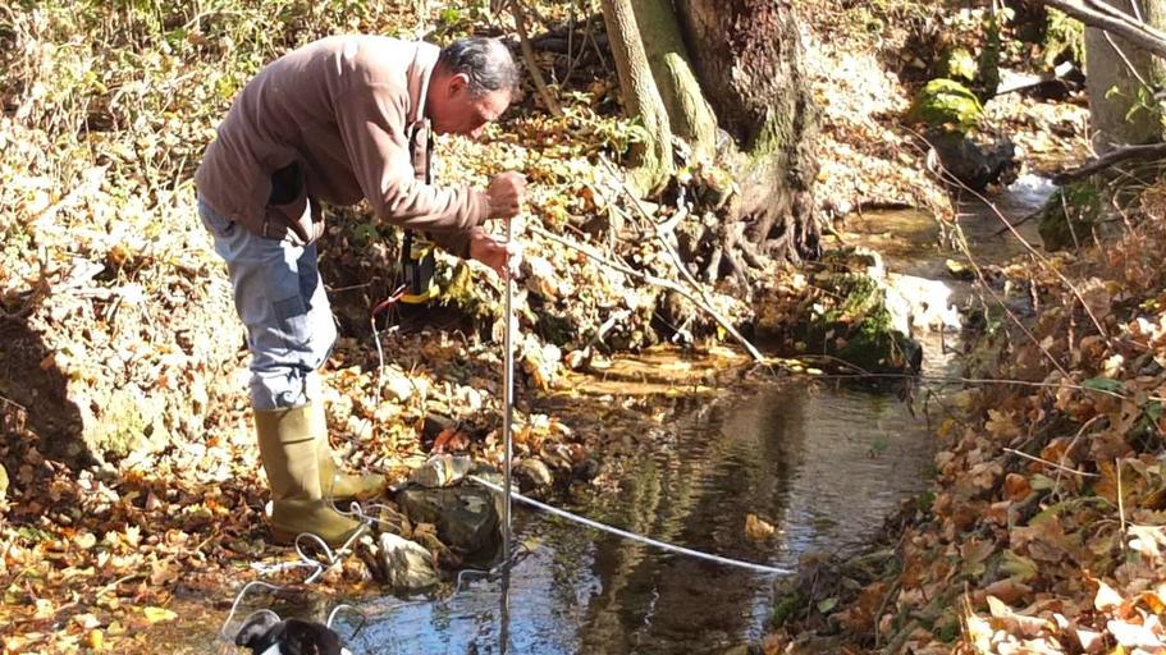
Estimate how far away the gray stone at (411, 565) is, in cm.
599.6
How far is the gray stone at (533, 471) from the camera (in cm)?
709.4
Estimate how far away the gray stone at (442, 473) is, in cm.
667.2
